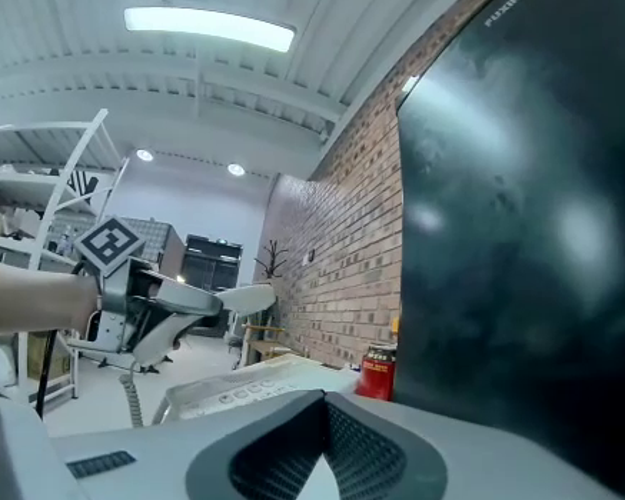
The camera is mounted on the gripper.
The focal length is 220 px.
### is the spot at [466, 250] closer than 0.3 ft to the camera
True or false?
False.

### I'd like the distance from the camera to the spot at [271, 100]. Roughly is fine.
7 ft.

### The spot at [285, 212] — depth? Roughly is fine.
11 ft.

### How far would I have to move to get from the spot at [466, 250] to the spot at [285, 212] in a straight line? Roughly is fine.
11 ft.

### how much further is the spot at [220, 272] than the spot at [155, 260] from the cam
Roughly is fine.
11 ft.

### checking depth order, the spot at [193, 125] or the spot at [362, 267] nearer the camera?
The spot at [362, 267].

